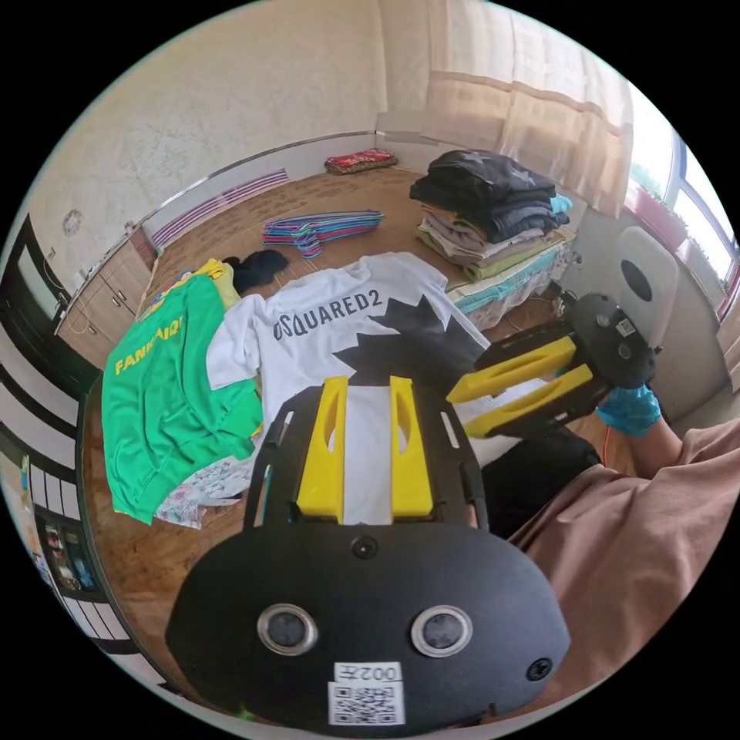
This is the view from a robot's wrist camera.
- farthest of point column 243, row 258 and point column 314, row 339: Point column 243, row 258.
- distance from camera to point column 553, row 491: 0.233 m.
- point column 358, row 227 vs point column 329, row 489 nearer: Point column 329, row 489.
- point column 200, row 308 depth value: 0.543 m.
